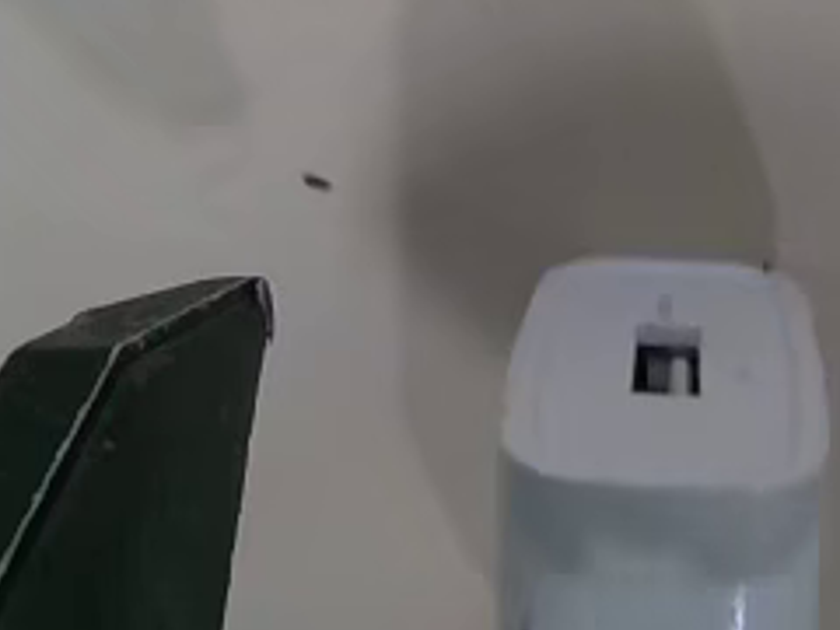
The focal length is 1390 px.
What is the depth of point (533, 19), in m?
0.122
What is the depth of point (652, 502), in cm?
9.6
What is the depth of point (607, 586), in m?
0.097
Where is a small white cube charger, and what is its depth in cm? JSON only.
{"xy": [666, 589], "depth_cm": 9.7}
